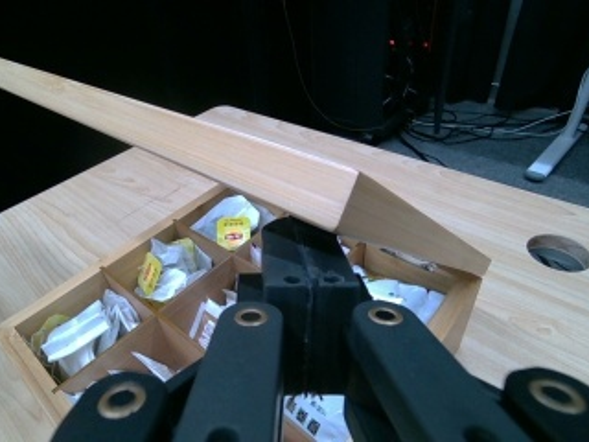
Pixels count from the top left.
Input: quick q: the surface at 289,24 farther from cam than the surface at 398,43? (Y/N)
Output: N
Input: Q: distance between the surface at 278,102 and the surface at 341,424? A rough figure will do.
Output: About 5 feet, straight-line.
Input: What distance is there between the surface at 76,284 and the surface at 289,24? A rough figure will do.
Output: It's about 5 feet.
